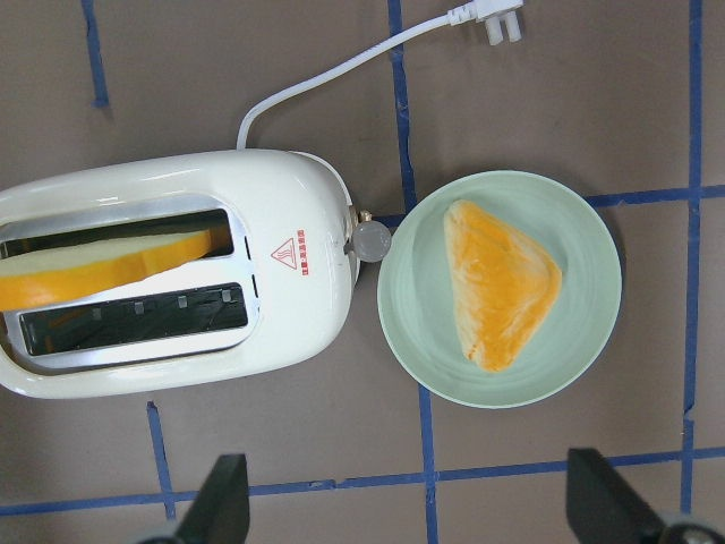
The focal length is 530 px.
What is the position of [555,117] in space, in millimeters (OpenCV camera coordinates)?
(154, -125, 424)

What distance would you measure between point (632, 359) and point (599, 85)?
0.768 ft

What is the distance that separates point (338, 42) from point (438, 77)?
0.277 ft

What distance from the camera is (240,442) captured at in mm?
479

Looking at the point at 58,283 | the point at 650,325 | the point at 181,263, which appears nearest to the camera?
the point at 58,283

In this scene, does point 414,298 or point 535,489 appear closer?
point 414,298

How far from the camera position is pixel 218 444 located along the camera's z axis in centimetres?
48.0

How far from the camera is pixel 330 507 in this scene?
1.605ft

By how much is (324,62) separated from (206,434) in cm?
33.8

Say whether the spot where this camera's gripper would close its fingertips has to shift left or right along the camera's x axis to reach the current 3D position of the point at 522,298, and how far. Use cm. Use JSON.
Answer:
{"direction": "right", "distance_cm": 10.9}

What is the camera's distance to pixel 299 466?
48.2 cm

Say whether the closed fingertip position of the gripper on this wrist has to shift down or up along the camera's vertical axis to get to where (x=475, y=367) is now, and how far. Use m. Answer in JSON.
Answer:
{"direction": "down", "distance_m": 0.025}

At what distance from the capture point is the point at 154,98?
42.5 cm

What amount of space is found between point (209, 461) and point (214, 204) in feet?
0.969

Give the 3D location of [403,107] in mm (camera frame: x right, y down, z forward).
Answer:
(31, -133, 424)

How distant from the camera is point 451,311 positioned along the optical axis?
0.447 m

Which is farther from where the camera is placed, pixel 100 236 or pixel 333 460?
pixel 333 460

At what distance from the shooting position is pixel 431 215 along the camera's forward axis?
427mm

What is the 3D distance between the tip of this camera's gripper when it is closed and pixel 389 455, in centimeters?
33.7

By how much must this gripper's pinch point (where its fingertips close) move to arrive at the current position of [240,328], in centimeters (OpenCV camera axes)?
(-8.2, -2.6, 14.0)

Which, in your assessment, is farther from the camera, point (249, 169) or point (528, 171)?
point (528, 171)

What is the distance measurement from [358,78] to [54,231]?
0.249 metres

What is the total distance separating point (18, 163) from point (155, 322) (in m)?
0.224

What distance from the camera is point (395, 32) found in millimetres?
414

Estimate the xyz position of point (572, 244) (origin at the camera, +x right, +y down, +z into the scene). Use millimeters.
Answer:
(171, -23, 434)

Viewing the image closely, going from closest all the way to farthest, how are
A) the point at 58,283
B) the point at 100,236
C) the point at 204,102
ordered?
1. the point at 58,283
2. the point at 100,236
3. the point at 204,102

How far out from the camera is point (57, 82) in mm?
424
